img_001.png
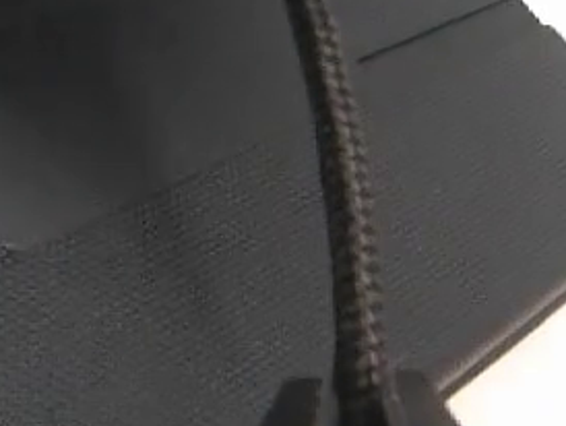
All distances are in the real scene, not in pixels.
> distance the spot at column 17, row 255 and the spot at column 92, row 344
2.1 centimeters
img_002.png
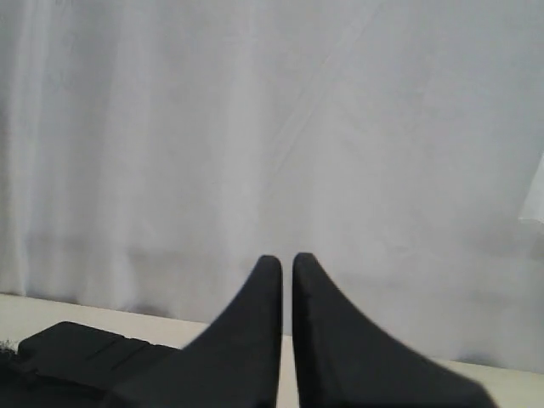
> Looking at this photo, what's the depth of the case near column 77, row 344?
52.3 centimeters
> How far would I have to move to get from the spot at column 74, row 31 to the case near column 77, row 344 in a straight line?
52.0 centimeters
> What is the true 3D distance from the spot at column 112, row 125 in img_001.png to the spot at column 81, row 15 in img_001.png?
2.8 centimeters
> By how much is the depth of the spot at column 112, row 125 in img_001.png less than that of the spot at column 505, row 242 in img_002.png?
47.8 centimeters
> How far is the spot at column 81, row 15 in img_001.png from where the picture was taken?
22.1 centimeters
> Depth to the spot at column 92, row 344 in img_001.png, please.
18.4 centimeters
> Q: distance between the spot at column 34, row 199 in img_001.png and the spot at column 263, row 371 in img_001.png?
5.4 centimeters
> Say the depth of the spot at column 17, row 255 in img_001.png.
18.6 centimeters
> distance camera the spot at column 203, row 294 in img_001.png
19.9 centimeters
